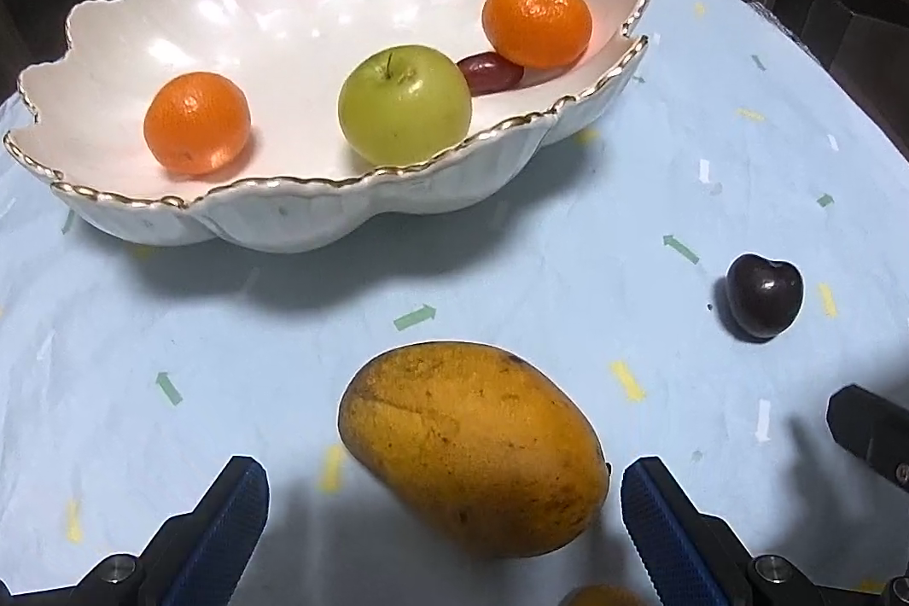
Is the white scalloped bowl at pixel x=277, y=6 to the left or right of the mango at pixel x=462, y=429 in the image? Left
If the gripper picked up the apple at pixel x=405, y=102, would it bring it closer to the camera or farther from the camera to place it at the white scalloped bowl at pixel x=277, y=6? Farther
With the white scalloped bowl at pixel x=277, y=6 as the destination, does the mango at pixel x=462, y=429 travel closer to the camera or farther from the camera? Farther
Given a 10 cm finger opening, is the mango at pixel x=462, y=429 narrow enough? Yes
On the screen, to get to the apple at pixel x=405, y=102, which vertical direction does the white scalloped bowl at pixel x=277, y=6 need to take? Down
